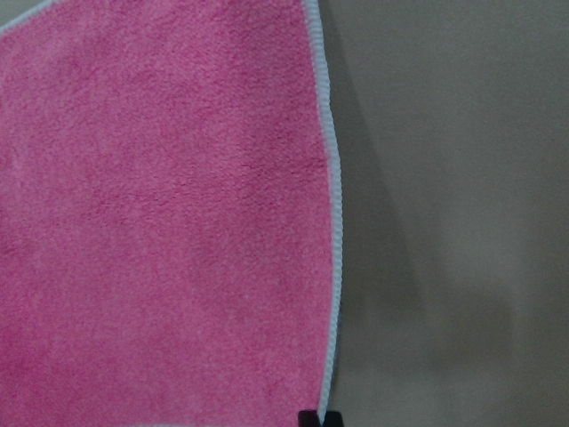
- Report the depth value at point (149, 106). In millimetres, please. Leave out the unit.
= 227
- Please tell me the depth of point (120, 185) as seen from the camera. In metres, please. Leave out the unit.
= 0.240
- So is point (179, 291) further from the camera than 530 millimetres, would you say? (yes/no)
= no
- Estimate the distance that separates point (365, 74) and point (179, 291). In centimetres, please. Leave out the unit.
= 14.6
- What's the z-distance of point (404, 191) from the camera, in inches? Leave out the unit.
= 7.1
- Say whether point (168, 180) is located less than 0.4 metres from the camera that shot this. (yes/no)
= yes
